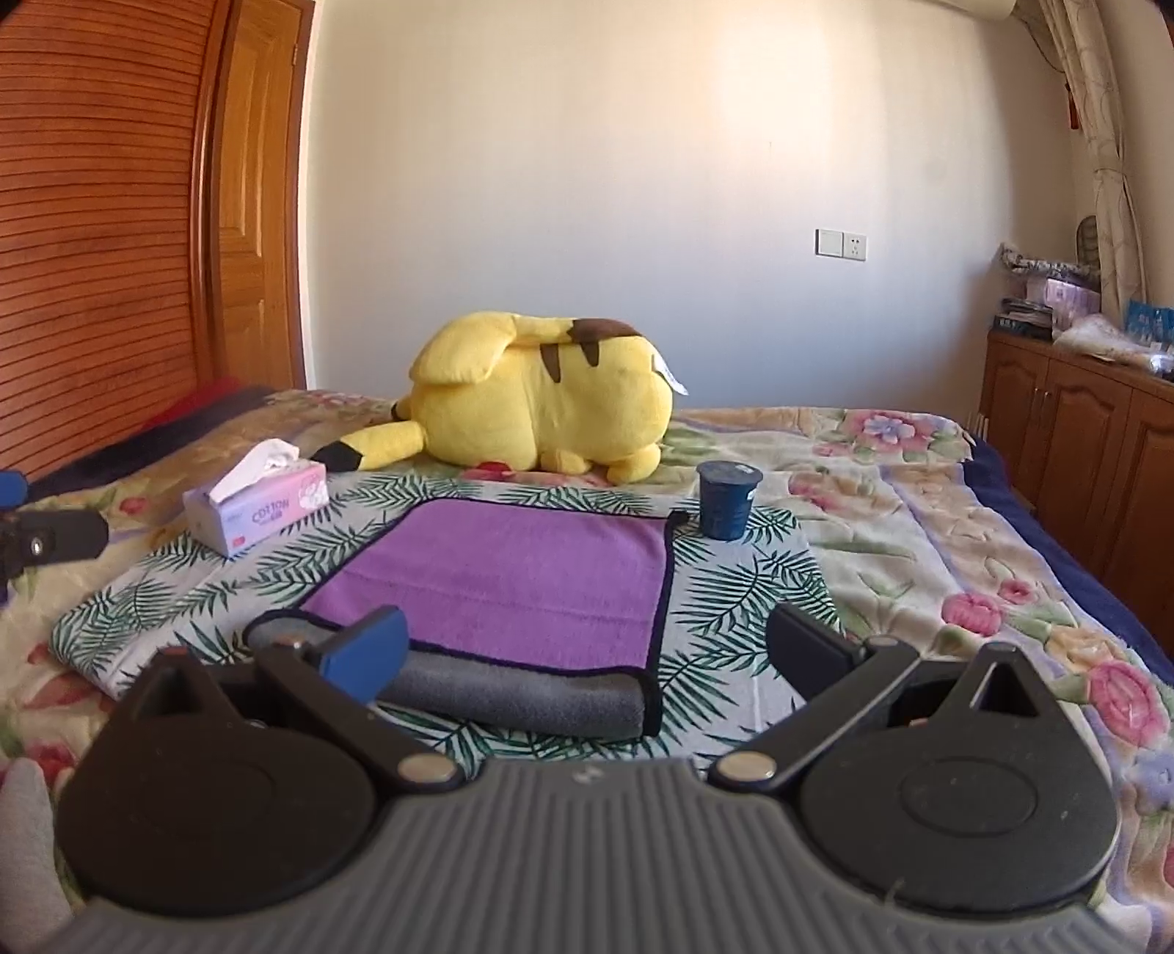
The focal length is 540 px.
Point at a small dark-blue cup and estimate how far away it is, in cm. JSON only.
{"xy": [728, 500], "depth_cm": 51.9}
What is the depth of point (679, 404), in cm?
174.2
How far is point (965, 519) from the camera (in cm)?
61.1
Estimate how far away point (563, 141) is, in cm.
149.1
